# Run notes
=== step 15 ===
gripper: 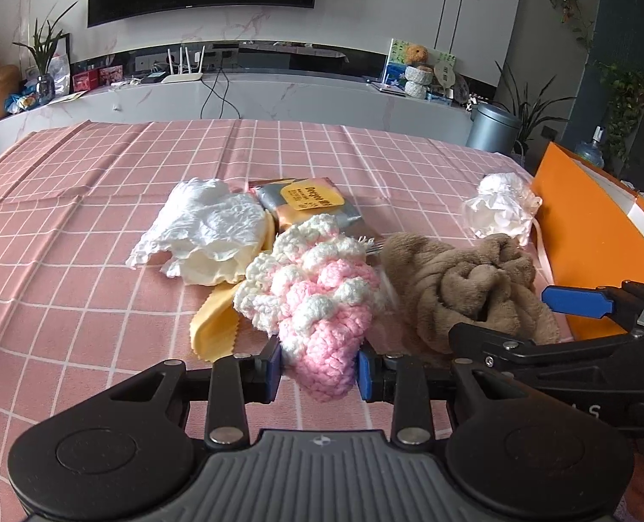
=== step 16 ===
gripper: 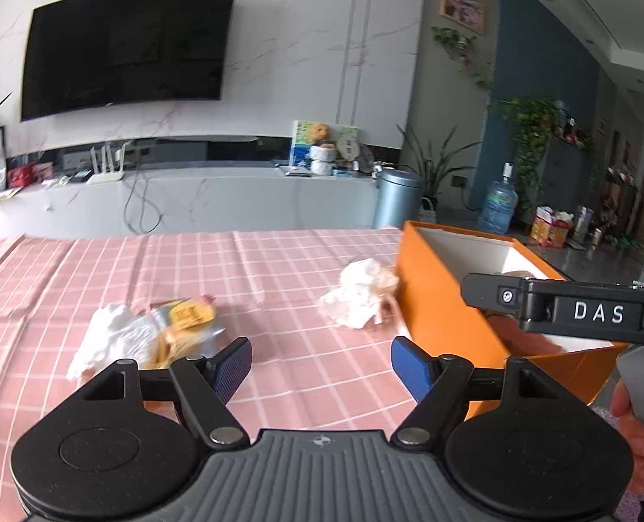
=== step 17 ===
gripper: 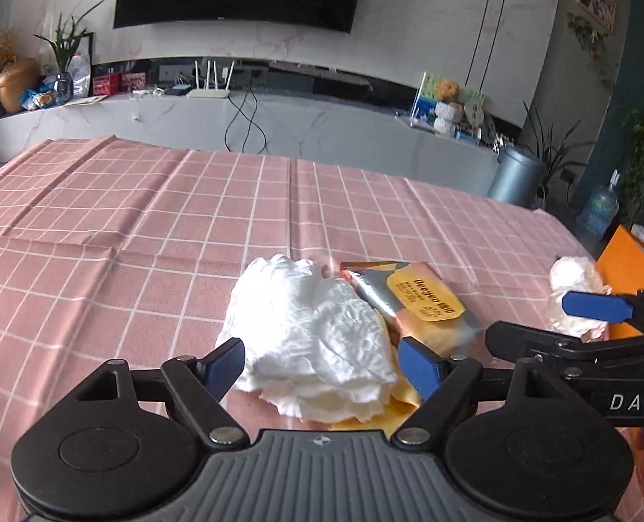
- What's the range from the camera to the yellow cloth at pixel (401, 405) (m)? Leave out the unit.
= 0.165
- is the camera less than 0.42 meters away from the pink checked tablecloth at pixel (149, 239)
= Yes
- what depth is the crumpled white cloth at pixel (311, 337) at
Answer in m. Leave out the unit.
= 0.171
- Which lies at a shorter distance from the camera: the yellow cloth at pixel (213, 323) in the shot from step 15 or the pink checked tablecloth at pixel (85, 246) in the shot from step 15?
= yellow cloth
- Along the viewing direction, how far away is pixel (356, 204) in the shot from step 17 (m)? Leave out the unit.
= 0.396
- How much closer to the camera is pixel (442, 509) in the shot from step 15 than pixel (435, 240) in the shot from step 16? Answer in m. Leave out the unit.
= 0.426
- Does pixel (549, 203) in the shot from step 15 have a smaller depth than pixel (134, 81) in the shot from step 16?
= Yes
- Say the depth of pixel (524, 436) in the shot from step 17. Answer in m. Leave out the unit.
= 0.052
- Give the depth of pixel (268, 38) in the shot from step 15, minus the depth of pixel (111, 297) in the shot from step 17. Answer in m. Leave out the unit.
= 1.125
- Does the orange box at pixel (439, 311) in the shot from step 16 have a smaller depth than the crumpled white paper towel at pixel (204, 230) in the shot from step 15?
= No
